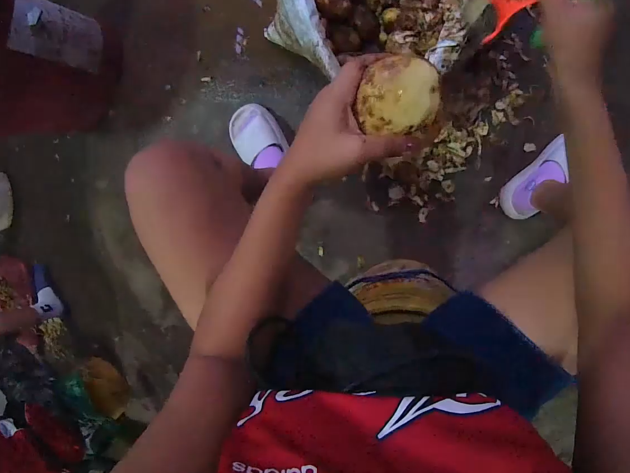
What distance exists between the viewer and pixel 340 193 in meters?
0.778

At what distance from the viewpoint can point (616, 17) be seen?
15.7cm

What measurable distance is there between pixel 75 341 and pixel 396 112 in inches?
58.13

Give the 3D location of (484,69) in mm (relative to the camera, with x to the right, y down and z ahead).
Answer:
(368, -369, 632)

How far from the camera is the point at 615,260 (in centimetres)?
19.9

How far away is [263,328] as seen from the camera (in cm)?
33.8

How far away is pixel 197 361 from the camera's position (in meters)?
0.291

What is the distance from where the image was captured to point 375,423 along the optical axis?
21.6cm

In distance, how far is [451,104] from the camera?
2.203ft

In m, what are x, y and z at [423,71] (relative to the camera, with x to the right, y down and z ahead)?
(0.088, -0.137, 0.253)

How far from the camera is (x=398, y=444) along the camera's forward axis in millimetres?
190

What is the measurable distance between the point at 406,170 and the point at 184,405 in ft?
2.096

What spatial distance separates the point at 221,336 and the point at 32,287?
1309mm

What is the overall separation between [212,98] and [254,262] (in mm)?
640

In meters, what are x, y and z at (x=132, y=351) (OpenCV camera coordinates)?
(-0.686, 0.427, 1.109)

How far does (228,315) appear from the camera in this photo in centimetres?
30.4
